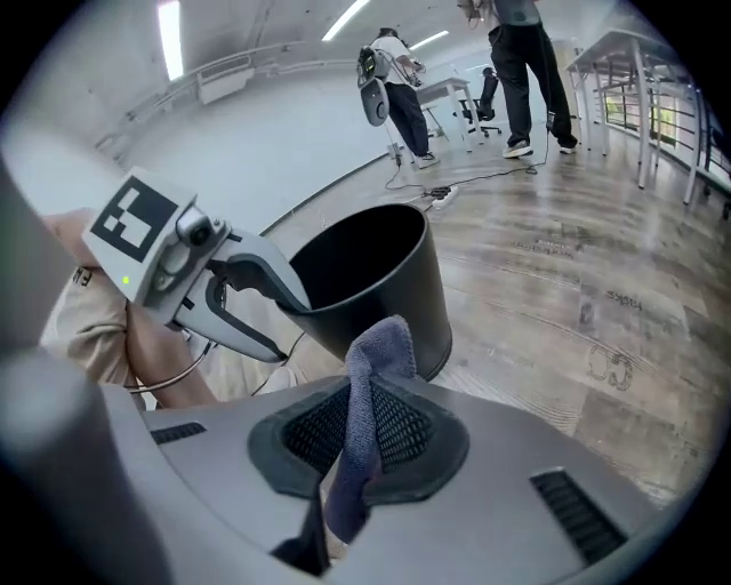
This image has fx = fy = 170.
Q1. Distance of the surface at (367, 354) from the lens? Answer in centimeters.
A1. 10.9

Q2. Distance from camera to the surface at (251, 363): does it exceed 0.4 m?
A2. yes

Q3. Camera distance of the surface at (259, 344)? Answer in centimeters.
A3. 12.5

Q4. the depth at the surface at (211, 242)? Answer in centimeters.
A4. 11.8

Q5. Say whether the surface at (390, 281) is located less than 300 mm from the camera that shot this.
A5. yes

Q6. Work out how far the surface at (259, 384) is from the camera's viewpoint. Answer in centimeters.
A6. 44.9

